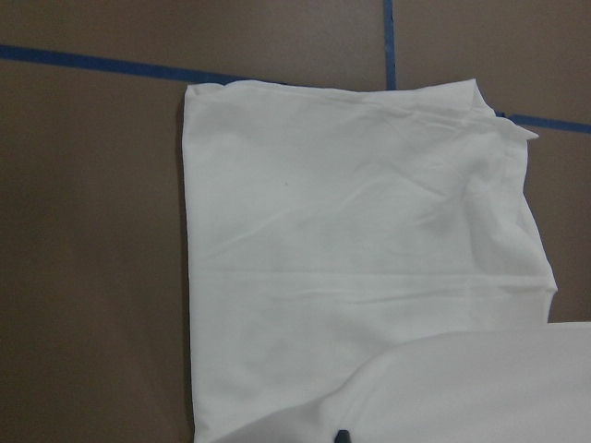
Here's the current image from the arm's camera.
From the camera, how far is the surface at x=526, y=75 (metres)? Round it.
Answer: Estimated at 0.43 m.
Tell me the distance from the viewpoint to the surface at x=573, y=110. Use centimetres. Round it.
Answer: The surface at x=573, y=110 sits about 45 cm away.
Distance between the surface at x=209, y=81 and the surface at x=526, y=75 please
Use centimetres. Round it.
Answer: 32 cm or so.
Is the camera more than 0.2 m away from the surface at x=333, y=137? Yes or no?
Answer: yes
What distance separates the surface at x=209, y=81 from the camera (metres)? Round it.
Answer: The surface at x=209, y=81 sits about 0.34 m away.
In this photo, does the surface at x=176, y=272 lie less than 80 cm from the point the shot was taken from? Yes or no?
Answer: yes
